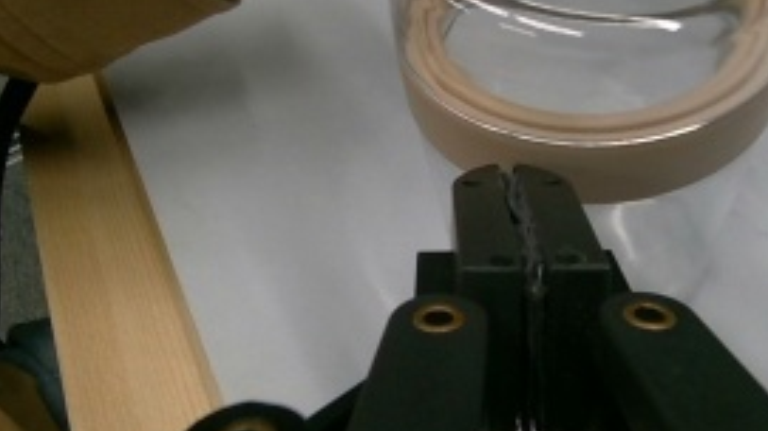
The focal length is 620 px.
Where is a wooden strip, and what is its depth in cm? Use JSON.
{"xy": [140, 389], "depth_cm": 18.9}
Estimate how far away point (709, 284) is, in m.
0.181
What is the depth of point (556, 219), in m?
0.087
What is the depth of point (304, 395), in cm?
17.8
